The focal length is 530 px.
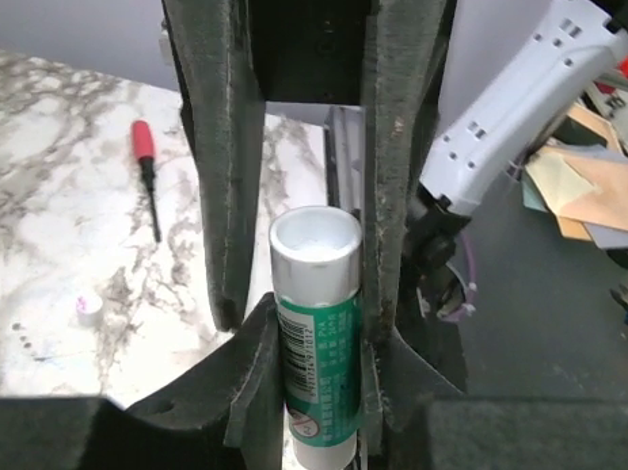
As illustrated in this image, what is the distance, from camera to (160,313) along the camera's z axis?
1.604 ft

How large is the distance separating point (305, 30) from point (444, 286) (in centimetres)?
49.2

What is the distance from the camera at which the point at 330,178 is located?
689 millimetres

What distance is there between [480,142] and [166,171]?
0.350 m

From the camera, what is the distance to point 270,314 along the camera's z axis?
0.124 metres

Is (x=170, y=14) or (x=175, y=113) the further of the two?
(x=175, y=113)

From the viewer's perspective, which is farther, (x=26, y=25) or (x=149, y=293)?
(x=26, y=25)

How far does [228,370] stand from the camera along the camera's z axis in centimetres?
9.2

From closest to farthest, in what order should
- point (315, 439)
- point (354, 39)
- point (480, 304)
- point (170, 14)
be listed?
point (170, 14)
point (315, 439)
point (354, 39)
point (480, 304)

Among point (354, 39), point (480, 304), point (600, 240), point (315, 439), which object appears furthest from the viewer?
point (600, 240)

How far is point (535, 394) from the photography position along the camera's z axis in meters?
0.548

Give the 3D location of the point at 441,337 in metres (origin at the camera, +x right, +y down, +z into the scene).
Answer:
(0.136, 0.110, 0.558)

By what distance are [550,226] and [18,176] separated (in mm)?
672

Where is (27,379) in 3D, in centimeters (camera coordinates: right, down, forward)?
(-21.9, 11.2, 41.9)

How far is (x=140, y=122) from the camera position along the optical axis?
2.033ft

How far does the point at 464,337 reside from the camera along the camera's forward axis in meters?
0.571

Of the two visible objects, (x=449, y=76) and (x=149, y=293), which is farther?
(x=449, y=76)

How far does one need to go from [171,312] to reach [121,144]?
23.1 centimetres

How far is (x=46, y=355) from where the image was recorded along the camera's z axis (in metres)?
0.435

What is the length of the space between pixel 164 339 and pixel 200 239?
124mm

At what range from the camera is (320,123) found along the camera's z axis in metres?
0.782

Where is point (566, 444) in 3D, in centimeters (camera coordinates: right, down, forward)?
(1.5, 1.3, 3.1)

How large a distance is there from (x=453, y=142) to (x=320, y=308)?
0.380 meters
